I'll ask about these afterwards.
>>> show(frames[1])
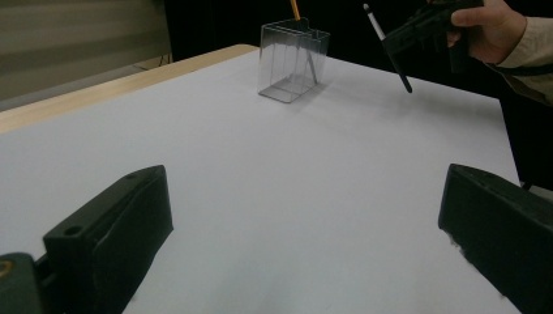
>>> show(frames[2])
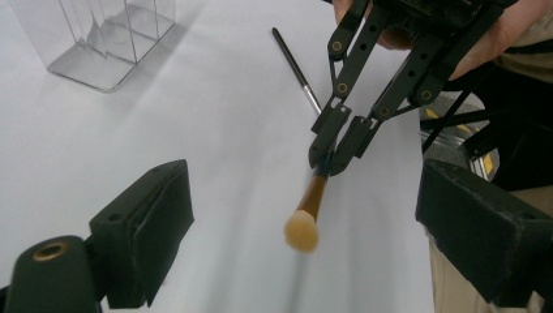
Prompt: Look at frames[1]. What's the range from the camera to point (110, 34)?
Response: Around 58.1 inches.

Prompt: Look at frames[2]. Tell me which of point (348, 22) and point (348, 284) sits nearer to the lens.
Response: Point (348, 22) is nearer the lens.

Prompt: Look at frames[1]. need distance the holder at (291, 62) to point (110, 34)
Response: 58.7 inches or so.

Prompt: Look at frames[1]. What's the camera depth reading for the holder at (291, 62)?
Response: 15.7 inches, roughly.

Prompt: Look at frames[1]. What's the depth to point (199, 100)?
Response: Looks like 16.2 inches.

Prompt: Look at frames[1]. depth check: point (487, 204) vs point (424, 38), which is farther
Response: Probably point (424, 38).

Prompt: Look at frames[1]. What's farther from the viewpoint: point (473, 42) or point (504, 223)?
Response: The farther one is point (473, 42).

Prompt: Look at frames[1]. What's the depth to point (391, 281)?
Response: 8.1 inches or so.

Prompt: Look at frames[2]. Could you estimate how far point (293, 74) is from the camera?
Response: Roughly 12.5 inches.

